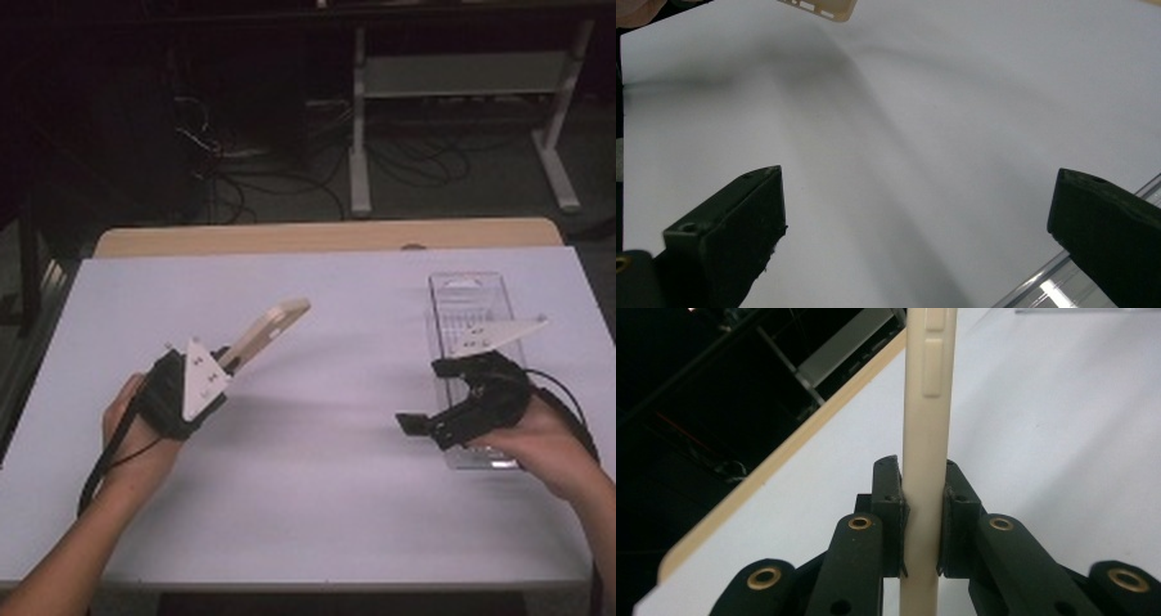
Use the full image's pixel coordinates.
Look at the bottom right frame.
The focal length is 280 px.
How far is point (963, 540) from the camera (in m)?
0.08
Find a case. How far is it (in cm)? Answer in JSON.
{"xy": [927, 404], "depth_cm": 7.7}
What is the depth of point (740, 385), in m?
1.16
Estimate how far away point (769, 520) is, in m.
0.31
